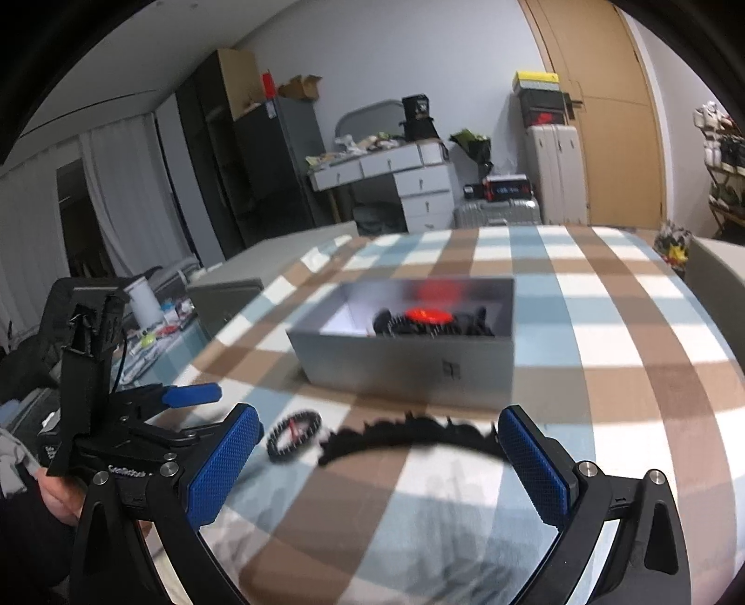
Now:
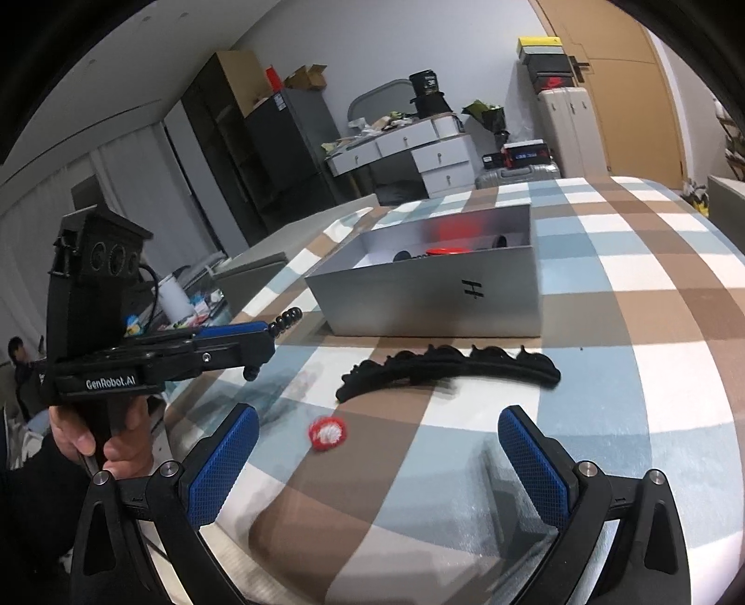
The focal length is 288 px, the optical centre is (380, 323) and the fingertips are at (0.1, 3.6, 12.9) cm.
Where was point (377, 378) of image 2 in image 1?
[355, 445]
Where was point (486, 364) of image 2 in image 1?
[459, 439]
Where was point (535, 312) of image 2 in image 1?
[507, 390]
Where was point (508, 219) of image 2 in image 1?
[491, 290]
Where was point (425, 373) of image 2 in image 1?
[401, 442]
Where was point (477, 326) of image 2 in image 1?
[452, 397]
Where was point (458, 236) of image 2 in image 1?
[439, 298]
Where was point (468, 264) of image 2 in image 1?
[449, 349]
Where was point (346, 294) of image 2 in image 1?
[325, 353]
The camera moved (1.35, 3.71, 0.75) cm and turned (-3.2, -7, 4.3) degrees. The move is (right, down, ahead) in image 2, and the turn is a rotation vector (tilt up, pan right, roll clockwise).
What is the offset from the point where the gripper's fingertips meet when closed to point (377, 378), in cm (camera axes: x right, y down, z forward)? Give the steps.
Match in image 1: (355, 445)
Lens distortion: too large to triangulate
Depth by eye ≈ 18.1 cm
Right of the camera = (x - centre x) · depth / focal length = (377 - 380) · 18.1 / 288 = -0.2 cm
Down from the camera = (y - centre y) · depth / focal length = (378 - 323) · 18.1 / 288 = 3.5 cm
From the fingertips = (right, down, depth) - fingertips = (-0.2, 3.5, 18.1) - (0.1, 3.6, 12.9) = (-0.3, -0.1, 5.2) cm
Would the fingertips close on that exact spot? no
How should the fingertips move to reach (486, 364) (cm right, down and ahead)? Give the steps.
Match in image 1: (459, 439)
Lens distortion: too large to triangulate
Depth by eye ≈ 15.8 cm
Right of the camera ≈ 6.2 cm
Down from the camera ≈ 2.4 cm
From the fingertips = (right, down, depth) - fingertips = (6.2, 2.4, 15.8) - (0.1, 3.6, 12.9) = (6.1, -1.2, 2.9) cm
Would the fingertips close on that exact spot? no
